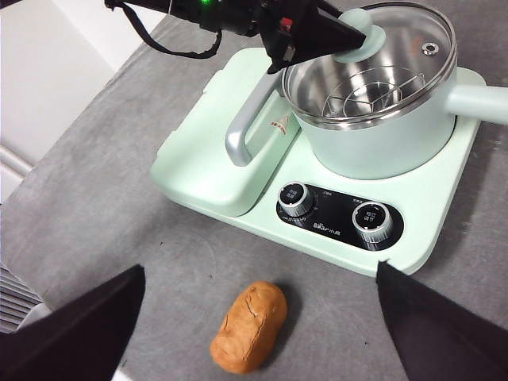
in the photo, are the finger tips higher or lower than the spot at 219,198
Lower.
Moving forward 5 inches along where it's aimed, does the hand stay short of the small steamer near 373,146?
Yes.
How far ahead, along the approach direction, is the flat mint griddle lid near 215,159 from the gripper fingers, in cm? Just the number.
32
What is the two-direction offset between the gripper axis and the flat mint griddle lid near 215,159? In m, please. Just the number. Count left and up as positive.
[+0.05, -0.05]
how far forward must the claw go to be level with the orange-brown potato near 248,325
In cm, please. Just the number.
17
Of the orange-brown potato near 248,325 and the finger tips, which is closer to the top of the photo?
The finger tips.
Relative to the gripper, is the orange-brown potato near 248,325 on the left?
Yes.
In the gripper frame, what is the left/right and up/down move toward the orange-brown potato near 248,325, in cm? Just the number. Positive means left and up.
[+1, -17]
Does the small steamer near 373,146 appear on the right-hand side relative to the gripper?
Yes.
